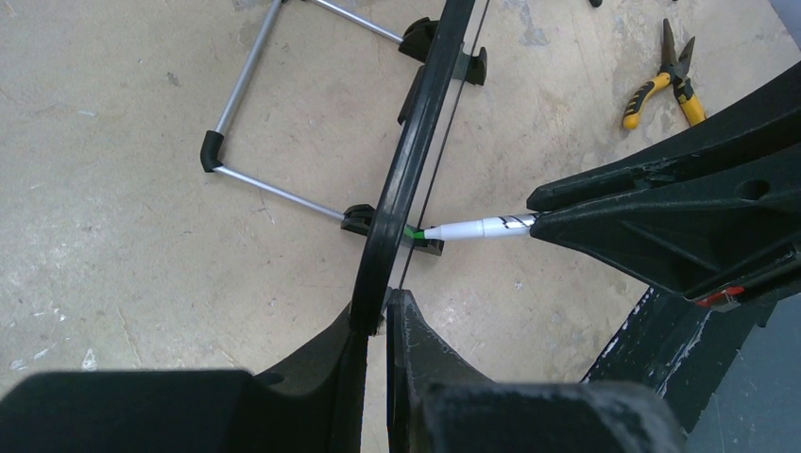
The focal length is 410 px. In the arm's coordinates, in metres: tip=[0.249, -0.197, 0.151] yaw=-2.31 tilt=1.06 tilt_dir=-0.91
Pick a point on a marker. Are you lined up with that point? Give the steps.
Marker: at (507, 226)
Going straight down, the gripper lands at: (334, 302)
Offset right in the image: about 0.064 m
Offset up in the image: about 0.034 m
Image right, in the arm's axes = (cos(yaw), sin(yaw)) = (cos(-2.31), sin(-2.31)) = (-0.674, -0.739)
Image up, in the arm's axes = (-sin(yaw), cos(yaw)) = (0.739, -0.674)
Move = offset right * image right + offset up * image up = 0.064 * (-0.674, -0.739) + 0.034 * (0.739, -0.674) = (-0.018, -0.070) m
Target = tip + move = (0.249, -0.197) + (-0.018, -0.070) = (0.231, -0.267) m
Length of the move = sqrt((-0.018)^2 + (-0.070)^2) = 0.072 m
Lined up (within 0.02 m)? 0.072 >= 0.02, so no
